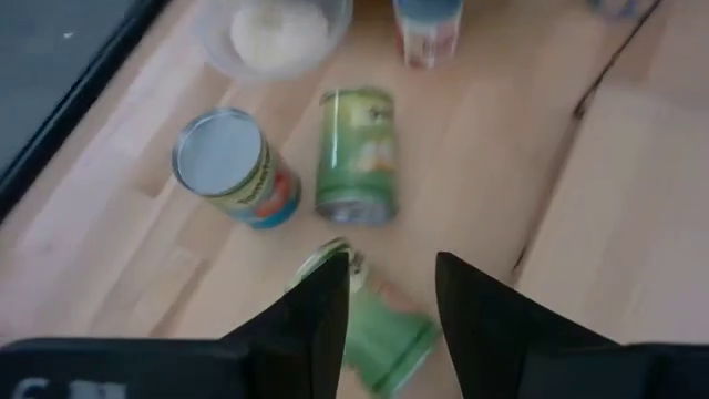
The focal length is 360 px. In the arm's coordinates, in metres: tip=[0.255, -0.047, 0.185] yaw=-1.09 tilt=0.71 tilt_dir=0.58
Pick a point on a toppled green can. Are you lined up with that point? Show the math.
Toppled green can: at (377, 326)
Where the gripper would land if it went straight down: (391, 304)
Error right in the image ≈ -0.010 m
Error up in the image ≈ -0.014 m
Image right, in the arm's axes = (cos(yaw), sin(yaw)) = (cos(-1.09), sin(-1.09)) = (0.462, -0.887)
Image up, in the arm's axes = (-sin(yaw), cos(yaw)) = (0.887, 0.462)
Move = error right × image right + error up × image up = -0.010 × (0.462, -0.887) + (-0.014) × (0.887, 0.462) = (-0.017, 0.002) m
New position = tip + move = (0.255, -0.047) + (-0.017, 0.002) = (0.238, -0.045) m
Length of the move = √((-0.017)² + 0.002²) = 0.017 m
Lined up (within 0.02 m)? 0.017 < 0.02, so yes
